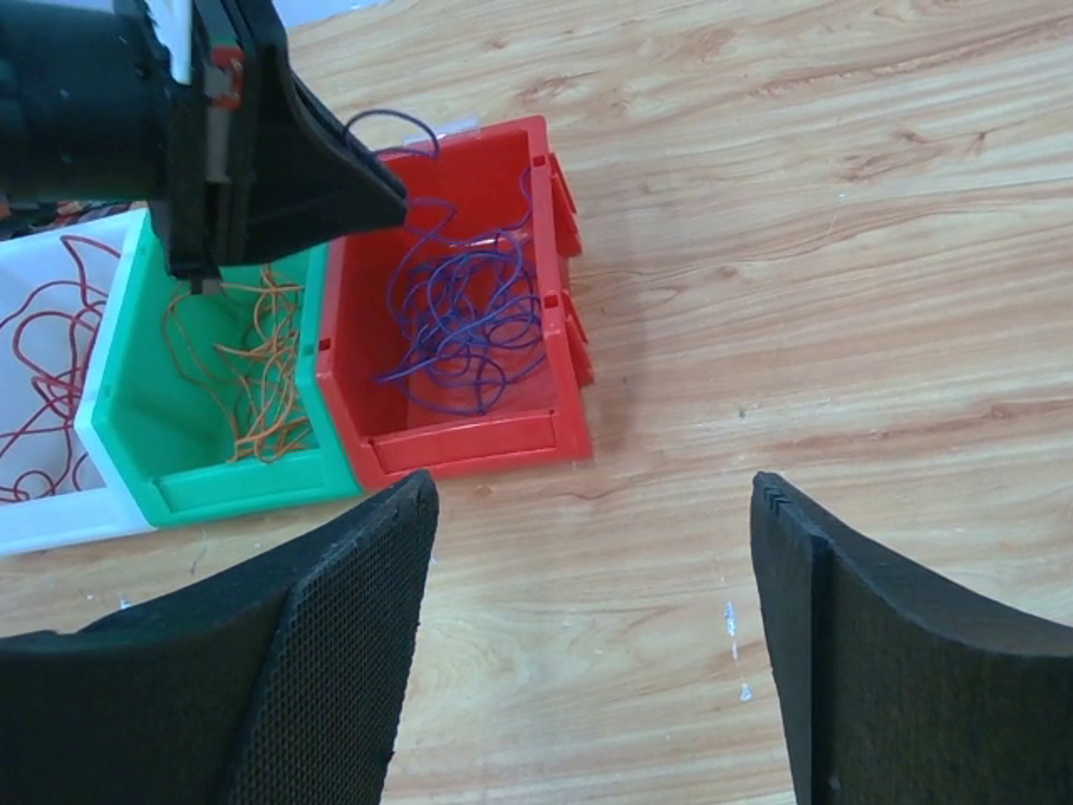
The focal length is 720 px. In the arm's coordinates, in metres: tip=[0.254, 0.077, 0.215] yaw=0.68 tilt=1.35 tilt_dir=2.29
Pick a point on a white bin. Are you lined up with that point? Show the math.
White bin: at (20, 520)
Going straight down, the gripper lands at: (703, 645)
Error right in the image ≈ -0.360 m
Error up in the image ≈ 0.067 m
Image right, in the arm's axes = (cos(yaw), sin(yaw)) = (cos(0.68), sin(0.68)) = (0.778, 0.629)
Image up, in the arm's axes = (-sin(yaw), cos(yaw)) = (-0.629, 0.778)
Move = error right × image right + error up × image up = -0.360 × (0.778, 0.629) + 0.067 × (-0.629, 0.778) = (-0.322, -0.174) m
New position = tip + move = (0.254, 0.077) + (-0.322, -0.174) = (-0.068, -0.097) m
Length of the move = √((-0.322)² + (-0.174)²) = 0.366 m
Lined up (within 0.02 m)? 0.366 ≥ 0.02, so no
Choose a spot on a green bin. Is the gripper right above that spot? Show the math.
Green bin: at (238, 487)
Going straight down, the gripper lands at: (703, 645)
Error right in the image ≈ -0.229 m
Error up in the image ≈ 0.077 m
Image right, in the arm's axes = (cos(yaw), sin(yaw)) = (cos(0.68), sin(0.68)) = (0.778, 0.629)
Image up, in the arm's axes = (-sin(yaw), cos(yaw)) = (-0.629, 0.778)
Move = error right × image right + error up × image up = -0.229 × (0.778, 0.629) + 0.077 × (-0.629, 0.778) = (-0.227, -0.084) m
New position = tip + move = (0.254, 0.077) + (-0.227, -0.084) = (0.027, -0.007) m
Length of the move = √((-0.227)² + (-0.084)²) = 0.242 m
Lined up (within 0.02 m)? 0.242 ≥ 0.02, so no
